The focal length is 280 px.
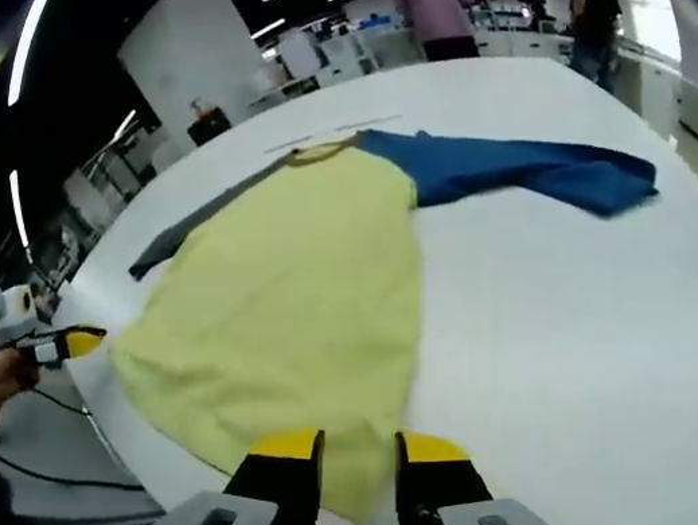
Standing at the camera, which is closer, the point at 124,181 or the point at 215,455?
the point at 215,455

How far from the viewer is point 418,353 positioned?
14.8cm

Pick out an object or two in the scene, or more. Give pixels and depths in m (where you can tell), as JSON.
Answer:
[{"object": "blue sleeve", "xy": [538, 168], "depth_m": 0.210}, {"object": "grey sleeve", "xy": [182, 236]}]

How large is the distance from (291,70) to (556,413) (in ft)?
9.020

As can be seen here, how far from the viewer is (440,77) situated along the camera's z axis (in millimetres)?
575

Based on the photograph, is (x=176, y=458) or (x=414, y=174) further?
(x=414, y=174)

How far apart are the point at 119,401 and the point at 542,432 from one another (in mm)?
389

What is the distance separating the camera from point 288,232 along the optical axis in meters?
0.283

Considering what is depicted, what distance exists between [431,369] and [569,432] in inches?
3.27

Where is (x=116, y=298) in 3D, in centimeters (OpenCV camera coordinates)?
(-45.7, 5.1, 42.1)

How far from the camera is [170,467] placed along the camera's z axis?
0.145 m

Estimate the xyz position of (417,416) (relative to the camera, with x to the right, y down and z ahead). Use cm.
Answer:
(3.4, 7.5, 12.3)

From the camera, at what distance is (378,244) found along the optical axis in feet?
0.716

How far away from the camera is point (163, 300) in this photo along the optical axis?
0.308 meters

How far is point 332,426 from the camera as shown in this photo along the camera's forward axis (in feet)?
0.438

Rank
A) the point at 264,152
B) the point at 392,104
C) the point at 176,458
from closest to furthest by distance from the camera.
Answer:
the point at 176,458, the point at 392,104, the point at 264,152

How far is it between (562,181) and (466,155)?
0.103 m

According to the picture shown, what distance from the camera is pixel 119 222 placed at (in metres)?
1.151
